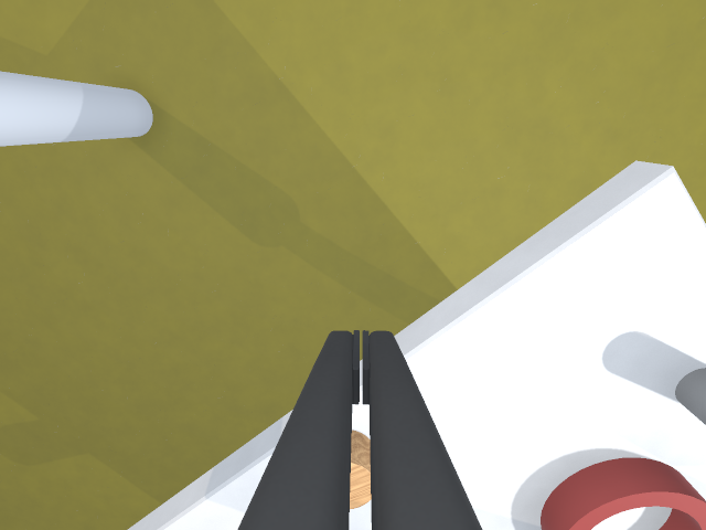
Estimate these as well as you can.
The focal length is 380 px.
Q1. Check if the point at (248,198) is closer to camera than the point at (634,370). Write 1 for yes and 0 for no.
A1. 0

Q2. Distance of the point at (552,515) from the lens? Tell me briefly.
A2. It's 24.8 centimetres away.

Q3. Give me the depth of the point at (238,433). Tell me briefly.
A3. It's 106.3 centimetres away.

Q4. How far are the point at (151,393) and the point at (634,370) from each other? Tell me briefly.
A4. It's about 109.9 centimetres.

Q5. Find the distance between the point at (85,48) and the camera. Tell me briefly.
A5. 73.1 centimetres, roughly.

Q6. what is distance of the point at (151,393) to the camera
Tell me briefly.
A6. Looks like 101.8 centimetres.

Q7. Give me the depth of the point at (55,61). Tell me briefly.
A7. The point at (55,61) sits about 74.0 centimetres away.

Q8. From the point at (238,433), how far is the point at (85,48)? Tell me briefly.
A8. I'd say 96.6 centimetres.

